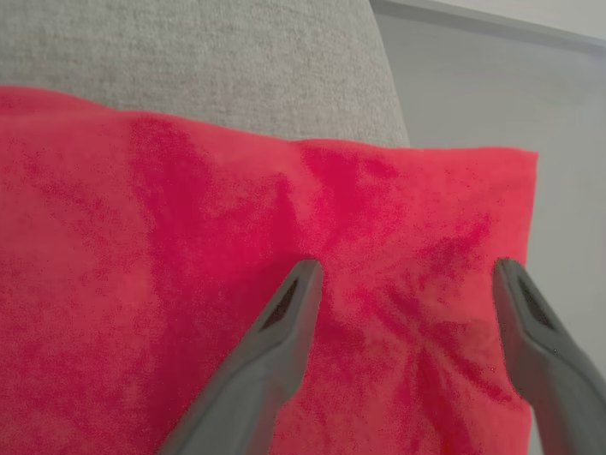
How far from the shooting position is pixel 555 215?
65.6cm

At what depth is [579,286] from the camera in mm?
633

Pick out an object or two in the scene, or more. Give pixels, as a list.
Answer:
- red cloth (106, 277)

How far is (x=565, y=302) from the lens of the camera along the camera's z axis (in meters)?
0.617

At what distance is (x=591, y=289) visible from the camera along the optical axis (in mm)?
638

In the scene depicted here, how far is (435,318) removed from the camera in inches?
4.97

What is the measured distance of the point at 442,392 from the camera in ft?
0.407

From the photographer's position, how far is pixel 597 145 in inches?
28.84
